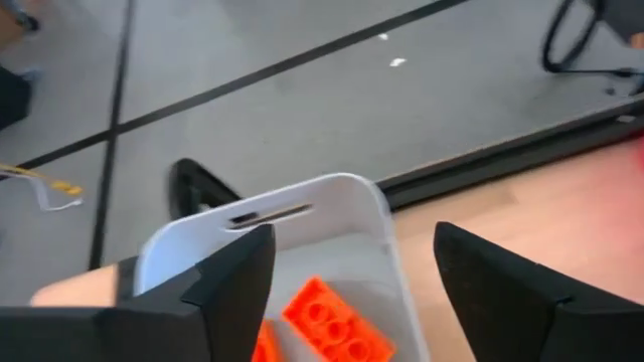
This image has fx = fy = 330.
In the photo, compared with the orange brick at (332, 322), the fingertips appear higher.
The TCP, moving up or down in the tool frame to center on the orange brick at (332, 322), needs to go 9 cm down.
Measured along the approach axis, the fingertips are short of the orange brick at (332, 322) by 5 cm.
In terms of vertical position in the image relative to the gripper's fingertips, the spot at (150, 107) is further up.
